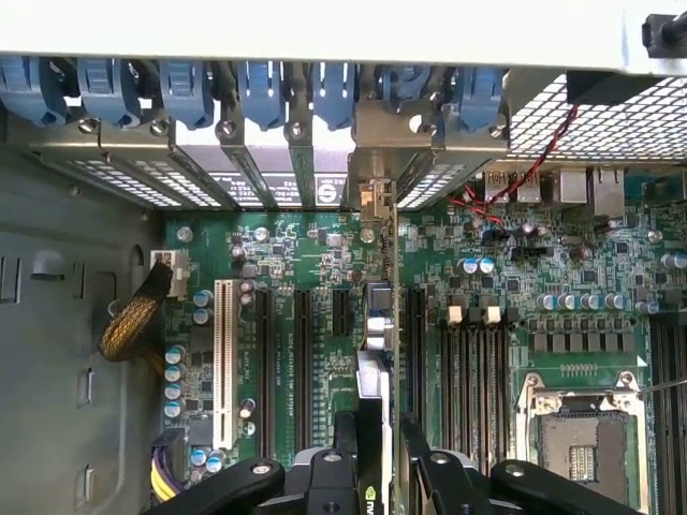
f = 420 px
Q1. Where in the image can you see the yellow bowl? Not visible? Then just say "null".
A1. null

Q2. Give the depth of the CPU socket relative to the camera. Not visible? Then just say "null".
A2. around 9.2 inches

